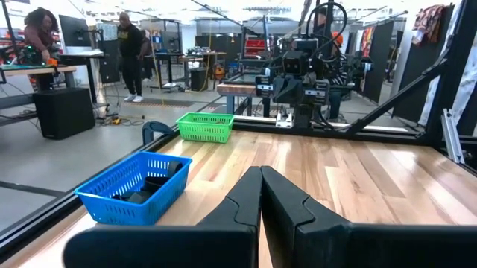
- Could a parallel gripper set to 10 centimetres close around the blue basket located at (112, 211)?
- Nope.
